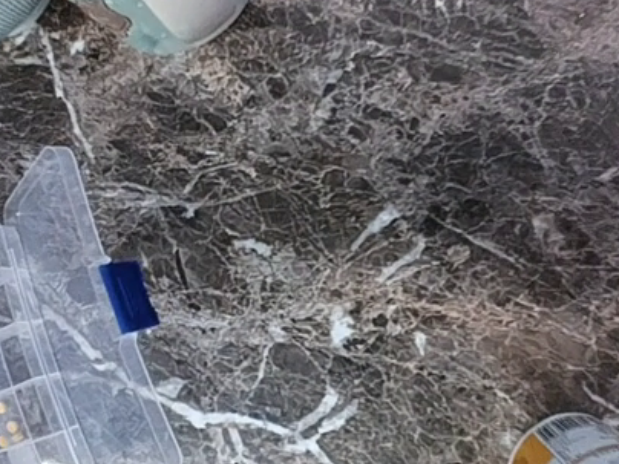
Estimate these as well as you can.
- the surface at column 345, row 394 z-depth: 195 mm.
- the surface at column 547, row 89 z-depth: 196 mm.
- the surface at column 541, row 395 z-depth: 184 mm.
- the surface at column 520, row 415 z-depth: 184 mm.
- the surface at column 196, row 126 z-depth: 217 mm.
- the surface at column 537, row 48 z-depth: 199 mm.
- the surface at column 501, row 308 depth from viewpoint: 190 mm.
- 3D dist the surface at column 196, row 126 to the surface at column 537, row 48: 149 mm.
